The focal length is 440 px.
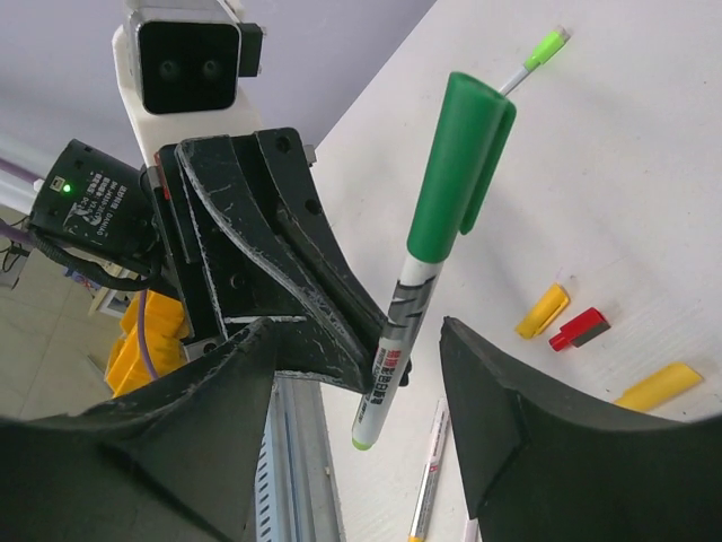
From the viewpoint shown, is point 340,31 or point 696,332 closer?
point 696,332

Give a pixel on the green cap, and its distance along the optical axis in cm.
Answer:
(457, 169), 9.5 cm

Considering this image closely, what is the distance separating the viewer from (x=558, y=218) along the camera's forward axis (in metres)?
0.314

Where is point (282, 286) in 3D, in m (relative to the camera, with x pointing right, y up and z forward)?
(-0.031, -0.005, 0.172)

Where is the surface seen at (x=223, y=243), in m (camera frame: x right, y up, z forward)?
(-0.059, 0.013, 0.186)

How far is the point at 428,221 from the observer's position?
0.343 ft

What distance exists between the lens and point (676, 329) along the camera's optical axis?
0.231 meters

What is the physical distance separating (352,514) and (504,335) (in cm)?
18.6

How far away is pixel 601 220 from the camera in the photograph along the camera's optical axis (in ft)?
0.944

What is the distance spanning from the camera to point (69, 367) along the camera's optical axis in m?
2.477

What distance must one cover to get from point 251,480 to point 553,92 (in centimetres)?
37.9

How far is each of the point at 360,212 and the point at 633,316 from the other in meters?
0.330

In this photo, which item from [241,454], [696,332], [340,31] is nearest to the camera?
[241,454]

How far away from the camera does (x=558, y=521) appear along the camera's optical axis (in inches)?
2.59

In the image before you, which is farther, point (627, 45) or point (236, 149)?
point (627, 45)

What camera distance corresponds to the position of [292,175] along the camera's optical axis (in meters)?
0.188

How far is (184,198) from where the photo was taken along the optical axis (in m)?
0.182

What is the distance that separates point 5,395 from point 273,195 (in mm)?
2791
